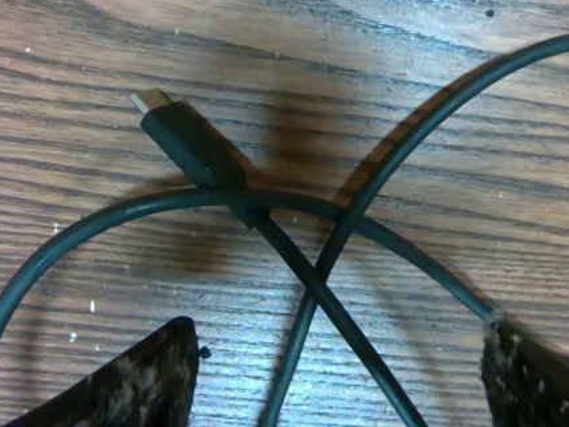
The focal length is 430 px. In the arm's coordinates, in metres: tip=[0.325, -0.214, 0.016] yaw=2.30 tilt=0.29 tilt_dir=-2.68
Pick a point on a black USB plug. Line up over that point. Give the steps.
Black USB plug: at (174, 123)
Where the gripper would land: (335, 301)
Error right in the picture ≈ -0.038 m
Error up in the picture ≈ 0.047 m
Picture right, in the arm's axes = (cos(yaw), sin(yaw)) = (cos(2.30), sin(2.30)) = (-0.666, 0.746)
Picture up, in the arm's axes = (-sin(yaw), cos(yaw)) = (-0.746, -0.666)
Move = error right · picture right + error up · picture up = -0.038 · (-0.666, 0.746) + 0.047 · (-0.746, -0.666) = (-0.010, -0.060) m
Target = tip + move = (0.325, -0.214) + (-0.010, -0.060) = (0.315, -0.274) m
Length of the move = √((-0.010)² + (-0.060)²) = 0.061 m
Lined up before moving (within 0.02 m)? 0.061 ≥ 0.02, so no
